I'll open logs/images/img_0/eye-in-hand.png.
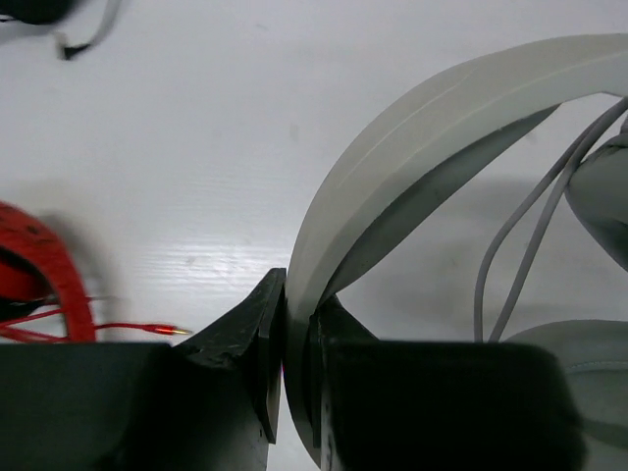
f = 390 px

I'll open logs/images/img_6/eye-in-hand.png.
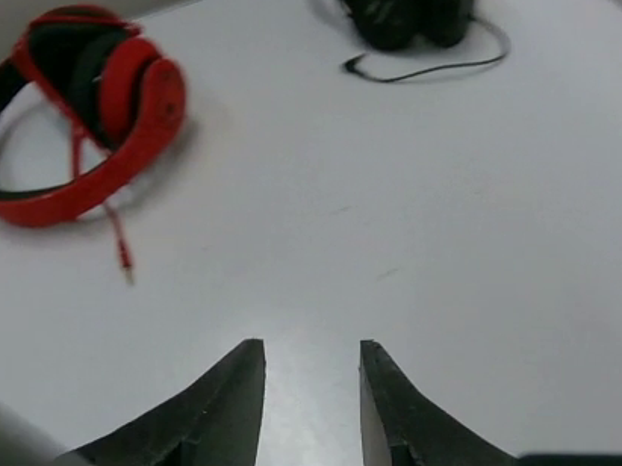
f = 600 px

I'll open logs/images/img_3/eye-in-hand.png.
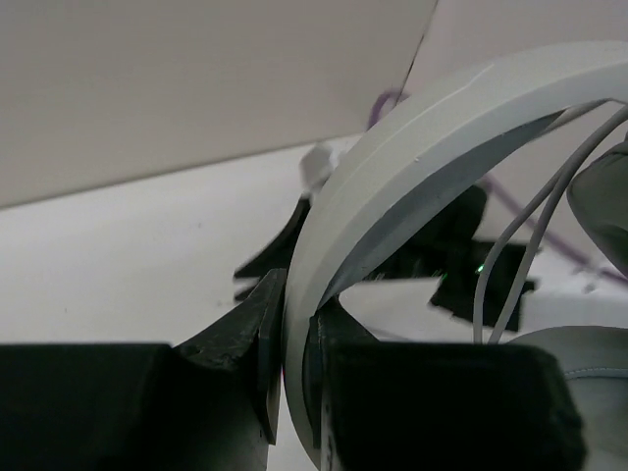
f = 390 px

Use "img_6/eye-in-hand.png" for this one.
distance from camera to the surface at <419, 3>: 49.7 centimeters.
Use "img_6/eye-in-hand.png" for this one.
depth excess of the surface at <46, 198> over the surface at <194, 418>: 33.2 centimeters.
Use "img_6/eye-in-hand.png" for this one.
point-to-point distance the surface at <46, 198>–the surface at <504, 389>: 33.3 centimeters.
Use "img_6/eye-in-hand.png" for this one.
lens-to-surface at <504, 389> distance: 34.5 centimeters.
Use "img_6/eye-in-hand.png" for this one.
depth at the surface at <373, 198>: 44.0 centimeters.
